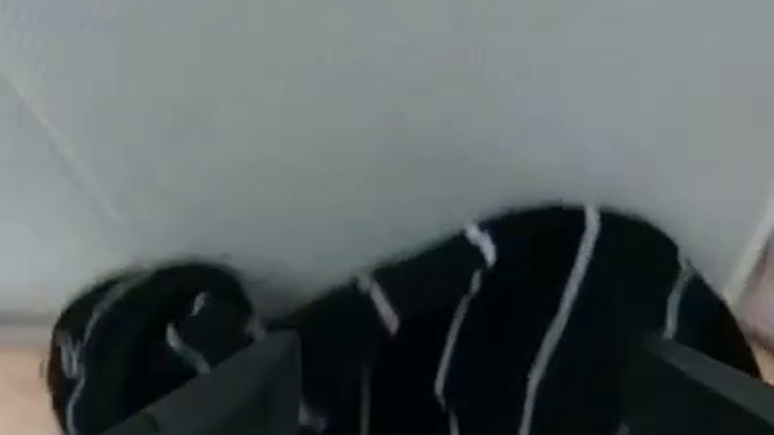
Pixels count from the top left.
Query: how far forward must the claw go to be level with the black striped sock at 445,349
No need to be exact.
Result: Roughly 2 centimetres
